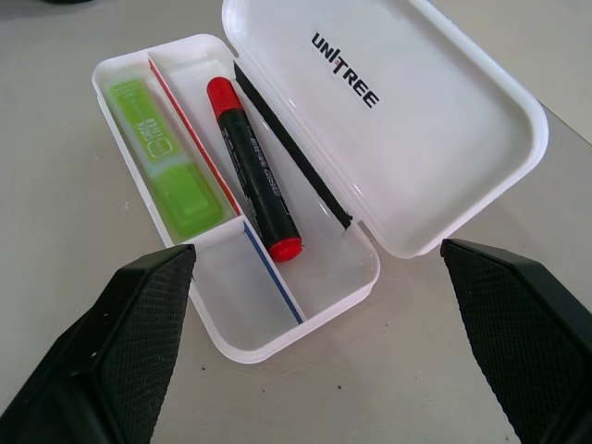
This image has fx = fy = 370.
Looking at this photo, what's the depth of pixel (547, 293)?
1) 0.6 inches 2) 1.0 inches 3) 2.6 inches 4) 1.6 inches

3

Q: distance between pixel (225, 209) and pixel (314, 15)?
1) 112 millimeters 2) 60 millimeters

1

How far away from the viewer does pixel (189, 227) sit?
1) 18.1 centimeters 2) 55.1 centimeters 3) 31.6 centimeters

1

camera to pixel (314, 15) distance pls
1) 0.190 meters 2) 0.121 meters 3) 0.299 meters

1

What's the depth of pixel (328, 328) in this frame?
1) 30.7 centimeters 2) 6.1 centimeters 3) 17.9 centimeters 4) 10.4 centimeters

3

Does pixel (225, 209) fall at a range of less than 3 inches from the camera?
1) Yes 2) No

2

